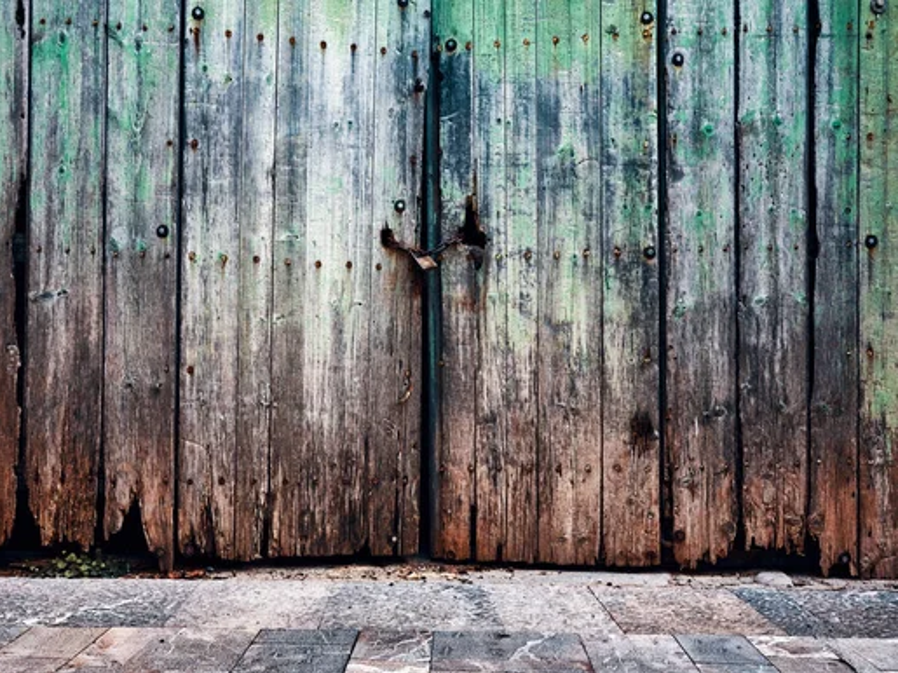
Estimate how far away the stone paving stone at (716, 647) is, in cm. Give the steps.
Endpoints: (676, 637), (766, 662)
Actual size ≈ 25.5 cm
Size in the image = √((766 - 676)² + (662 - 637)²) = 93 px
Focal length ≈ 890 px
Depth = focal length × actual size / size in the image = 890 × 25.5 / 93 = 244.0 cm
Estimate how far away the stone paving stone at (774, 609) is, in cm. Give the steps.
Endpoints: (734, 590), (826, 631)
Actual size ≈ 31.6 cm
Size in the image = √((826 - 734)² + (631 - 590)²) = 101 px
Depth = focal length × actual size / size in the image = 890 × 31.6 / 101 = 278.5 cm
